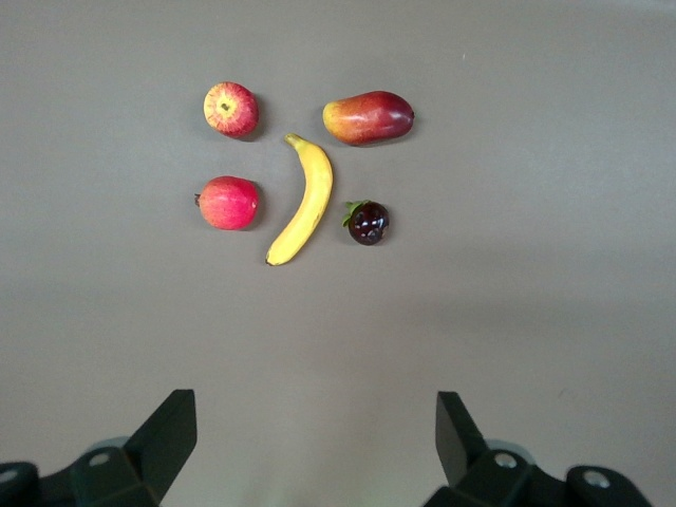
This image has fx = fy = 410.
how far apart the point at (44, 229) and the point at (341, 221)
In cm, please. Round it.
It comes to 46 cm.
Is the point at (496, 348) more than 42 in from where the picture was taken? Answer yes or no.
no
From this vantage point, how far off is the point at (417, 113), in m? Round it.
The depth is 0.58 m.
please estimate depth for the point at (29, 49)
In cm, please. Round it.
Depth: 59 cm.
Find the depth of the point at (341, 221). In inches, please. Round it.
Somewhere near 24 in.
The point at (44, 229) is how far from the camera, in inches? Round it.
The depth is 25 in.
